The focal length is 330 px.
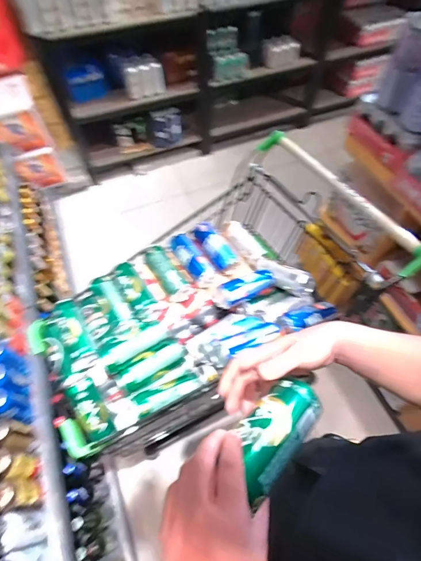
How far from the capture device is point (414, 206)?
36.70 inches

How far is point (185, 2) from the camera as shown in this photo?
63.72 inches

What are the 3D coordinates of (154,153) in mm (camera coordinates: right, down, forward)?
(-397, -906, 2361)

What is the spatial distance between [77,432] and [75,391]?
8.8 cm

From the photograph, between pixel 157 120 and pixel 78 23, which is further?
pixel 157 120

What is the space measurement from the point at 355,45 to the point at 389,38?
258 millimetres

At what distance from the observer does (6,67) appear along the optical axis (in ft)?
5.650

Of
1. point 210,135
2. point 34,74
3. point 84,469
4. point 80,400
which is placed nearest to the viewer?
point 80,400

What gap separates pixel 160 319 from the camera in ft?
2.791

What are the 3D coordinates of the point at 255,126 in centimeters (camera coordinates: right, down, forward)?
(33.1, -113.0, 241.9)

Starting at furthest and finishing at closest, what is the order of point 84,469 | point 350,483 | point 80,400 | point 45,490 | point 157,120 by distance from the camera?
point 157,120 → point 84,469 → point 45,490 → point 80,400 → point 350,483

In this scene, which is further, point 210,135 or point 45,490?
point 210,135

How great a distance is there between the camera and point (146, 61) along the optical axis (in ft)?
6.337

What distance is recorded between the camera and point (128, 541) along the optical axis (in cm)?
114.4

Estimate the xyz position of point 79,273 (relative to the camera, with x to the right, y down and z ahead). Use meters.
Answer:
(-0.977, -0.049, 2.458)

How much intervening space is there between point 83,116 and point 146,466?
1.954m

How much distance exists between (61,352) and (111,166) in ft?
6.085

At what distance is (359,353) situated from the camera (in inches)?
16.78

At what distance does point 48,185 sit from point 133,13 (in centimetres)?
103.7

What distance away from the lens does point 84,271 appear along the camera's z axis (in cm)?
248.6

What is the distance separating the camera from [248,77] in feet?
7.101

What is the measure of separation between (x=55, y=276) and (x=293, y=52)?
79.19 inches

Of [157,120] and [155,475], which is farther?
[157,120]
